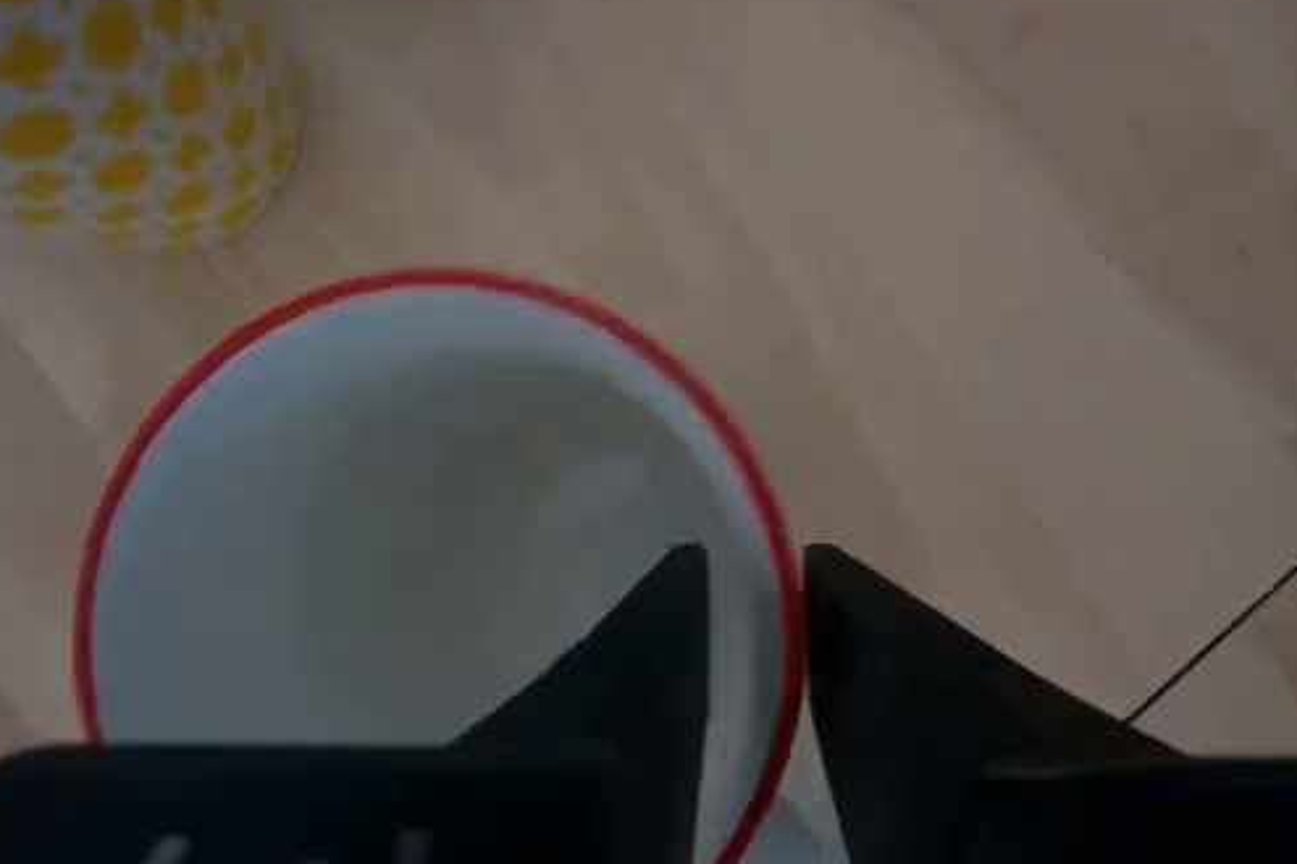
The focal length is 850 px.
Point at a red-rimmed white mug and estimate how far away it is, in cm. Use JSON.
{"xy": [437, 455], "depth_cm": 13.6}
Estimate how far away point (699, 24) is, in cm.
20.3
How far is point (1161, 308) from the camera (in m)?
0.194
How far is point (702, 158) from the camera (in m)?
0.201
